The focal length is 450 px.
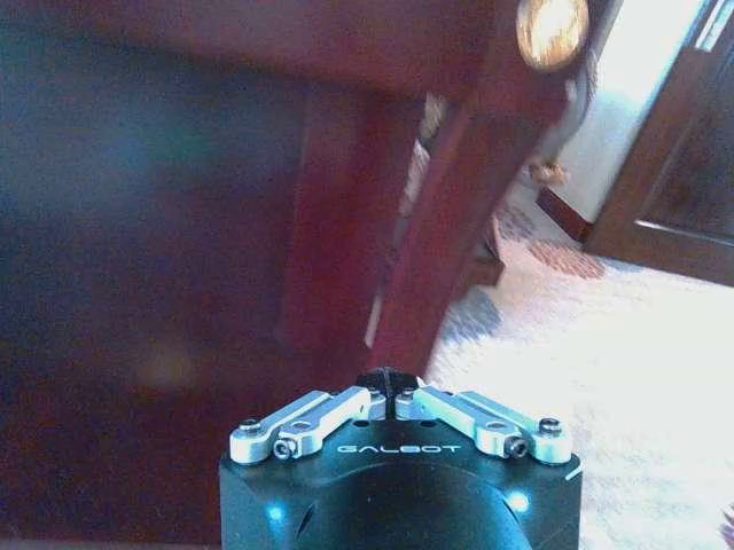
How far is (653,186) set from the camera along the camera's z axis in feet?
5.253

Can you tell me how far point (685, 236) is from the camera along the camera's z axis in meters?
1.650

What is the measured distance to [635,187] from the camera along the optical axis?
5.254 feet
